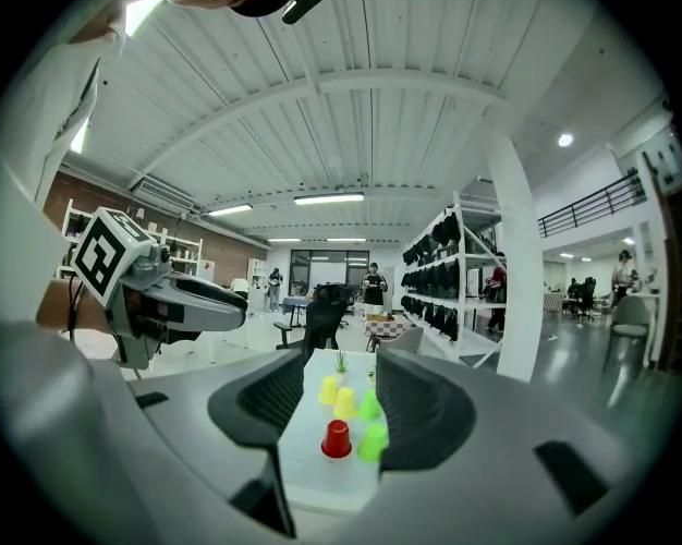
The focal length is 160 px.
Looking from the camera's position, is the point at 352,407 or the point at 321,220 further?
the point at 321,220

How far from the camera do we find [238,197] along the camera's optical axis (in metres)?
3.061

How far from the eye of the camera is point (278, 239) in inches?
189.23

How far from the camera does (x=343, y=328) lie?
13.769ft

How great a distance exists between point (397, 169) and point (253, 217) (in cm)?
380.6

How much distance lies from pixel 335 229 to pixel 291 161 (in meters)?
2.681

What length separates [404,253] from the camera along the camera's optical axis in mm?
2986

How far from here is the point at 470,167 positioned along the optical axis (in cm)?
156.2

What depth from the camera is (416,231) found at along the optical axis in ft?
14.035

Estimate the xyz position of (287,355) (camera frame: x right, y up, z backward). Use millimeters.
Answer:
(-31, -49, -88)

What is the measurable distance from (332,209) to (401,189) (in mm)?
1706

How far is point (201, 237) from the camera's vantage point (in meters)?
3.659

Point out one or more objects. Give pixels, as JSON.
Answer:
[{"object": "red cup", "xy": [336, 437]}]

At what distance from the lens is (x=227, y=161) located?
1935mm

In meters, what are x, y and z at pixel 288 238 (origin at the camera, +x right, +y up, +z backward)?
(-1.605, 1.040, -4.783)

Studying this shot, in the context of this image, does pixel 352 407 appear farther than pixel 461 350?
No

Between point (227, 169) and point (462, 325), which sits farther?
point (227, 169)

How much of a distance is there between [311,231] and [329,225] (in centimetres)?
58.6
